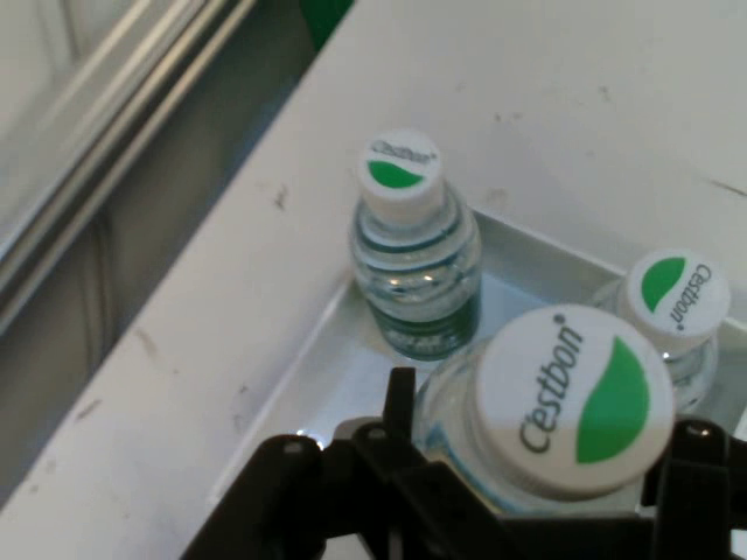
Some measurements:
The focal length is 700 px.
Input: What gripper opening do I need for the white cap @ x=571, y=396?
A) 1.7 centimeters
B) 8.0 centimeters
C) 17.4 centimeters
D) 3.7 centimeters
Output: D
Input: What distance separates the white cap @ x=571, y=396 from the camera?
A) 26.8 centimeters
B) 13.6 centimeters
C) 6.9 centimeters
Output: B
